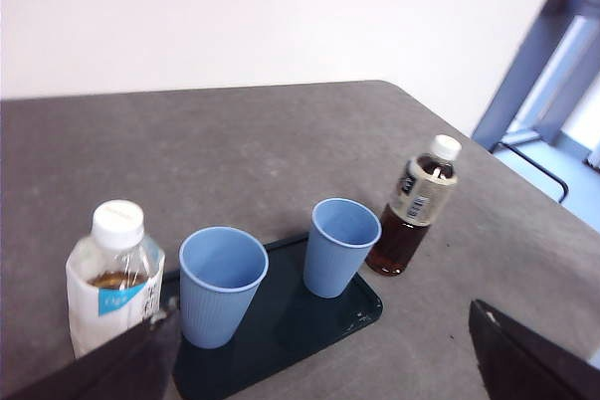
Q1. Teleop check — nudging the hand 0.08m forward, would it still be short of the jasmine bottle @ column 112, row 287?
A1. Yep

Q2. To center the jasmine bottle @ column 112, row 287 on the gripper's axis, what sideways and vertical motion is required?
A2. The in-plane displacement from the gripper axis to the jasmine bottle @ column 112, row 287 amounts to 0.146m to the left and 0.088m down.

